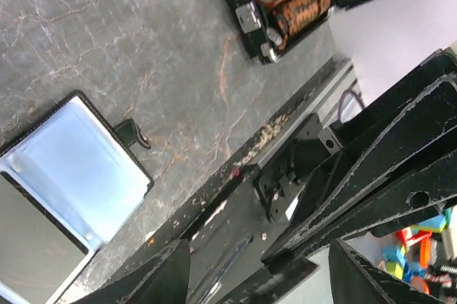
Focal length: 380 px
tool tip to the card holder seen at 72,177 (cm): 20
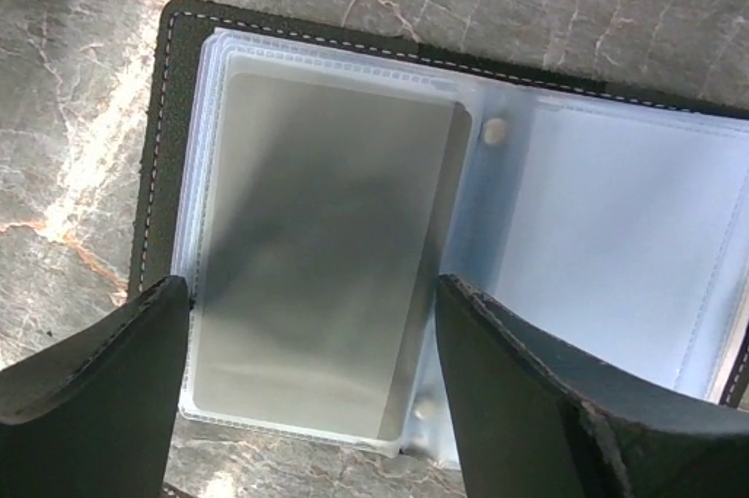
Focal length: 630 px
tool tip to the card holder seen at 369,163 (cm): 3
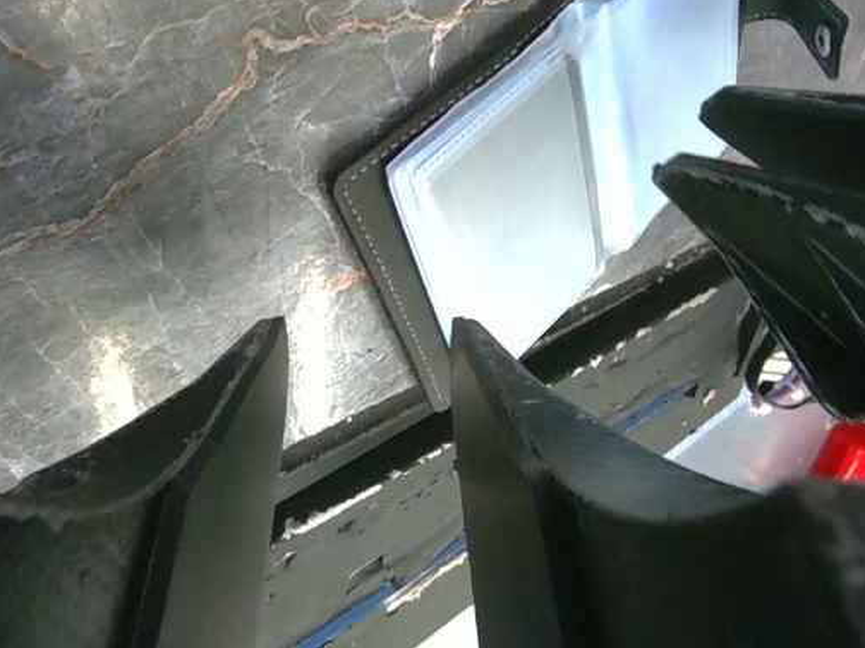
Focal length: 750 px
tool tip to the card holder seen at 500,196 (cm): 6
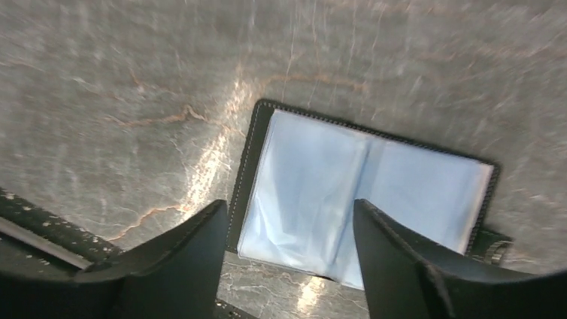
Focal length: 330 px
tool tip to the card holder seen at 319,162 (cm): 6
